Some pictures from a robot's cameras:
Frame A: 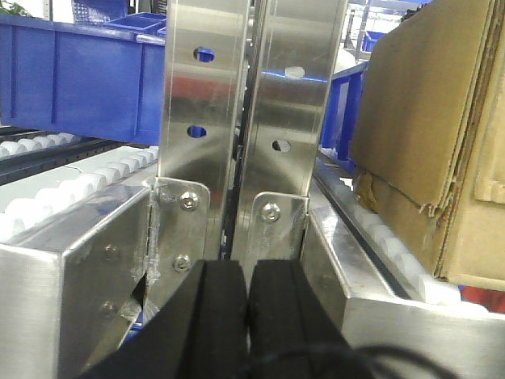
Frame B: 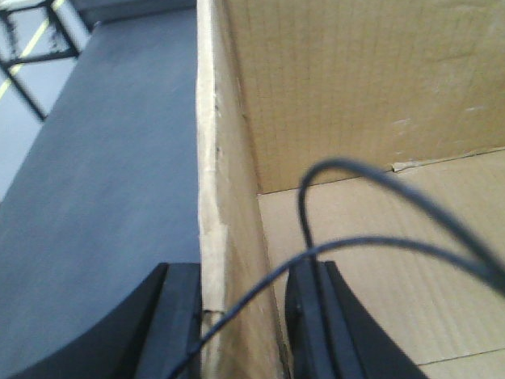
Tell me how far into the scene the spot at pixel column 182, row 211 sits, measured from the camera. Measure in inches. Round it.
About 23 in
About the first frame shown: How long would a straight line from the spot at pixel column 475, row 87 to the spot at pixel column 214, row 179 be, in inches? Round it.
About 7 in
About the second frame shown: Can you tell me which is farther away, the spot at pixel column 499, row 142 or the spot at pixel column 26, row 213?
The spot at pixel column 26, row 213
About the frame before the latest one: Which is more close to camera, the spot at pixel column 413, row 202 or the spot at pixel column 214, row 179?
The spot at pixel column 214, row 179
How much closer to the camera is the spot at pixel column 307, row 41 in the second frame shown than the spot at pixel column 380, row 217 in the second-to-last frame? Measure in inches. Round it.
7 in
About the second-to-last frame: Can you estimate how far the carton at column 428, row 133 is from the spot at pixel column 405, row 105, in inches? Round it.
About 3 in
